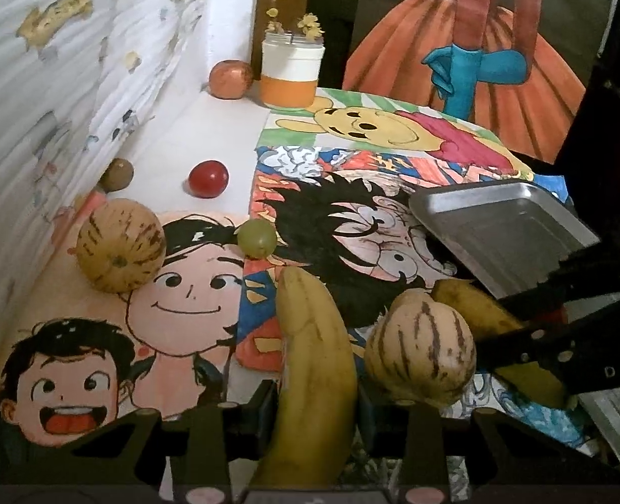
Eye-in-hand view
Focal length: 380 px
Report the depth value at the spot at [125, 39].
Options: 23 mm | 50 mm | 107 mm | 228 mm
228 mm
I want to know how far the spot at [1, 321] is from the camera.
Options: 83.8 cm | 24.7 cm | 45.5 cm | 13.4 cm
13.4 cm
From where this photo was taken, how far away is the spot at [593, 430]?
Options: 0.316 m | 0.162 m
0.162 m
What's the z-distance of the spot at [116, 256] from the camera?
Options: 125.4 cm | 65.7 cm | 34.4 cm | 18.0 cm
18.0 cm
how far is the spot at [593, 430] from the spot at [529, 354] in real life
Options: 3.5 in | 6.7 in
3.5 in
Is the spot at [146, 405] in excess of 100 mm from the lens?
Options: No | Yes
Yes
